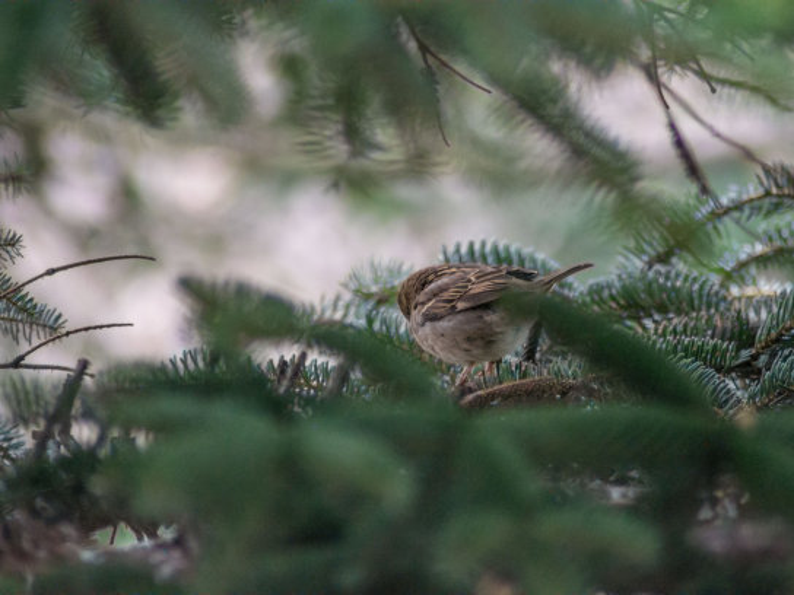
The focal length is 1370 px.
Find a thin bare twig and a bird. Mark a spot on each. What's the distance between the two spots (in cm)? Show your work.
Thin bare twig: pixel (679, 137), depth ≈ 75.3 cm
Bird: pixel (470, 309), depth ≈ 97.9 cm
Offset across the image ≈ 14.7 cm
Depth offset = 97.9 - 75.3 = 22.6 cm
Straight-line distance = √(offset across the image² + depth offset²) = √(14.7² + 22.6²) = 27.0 cm
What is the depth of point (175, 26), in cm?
63.9
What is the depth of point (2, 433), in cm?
69.0
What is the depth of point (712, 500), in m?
0.526
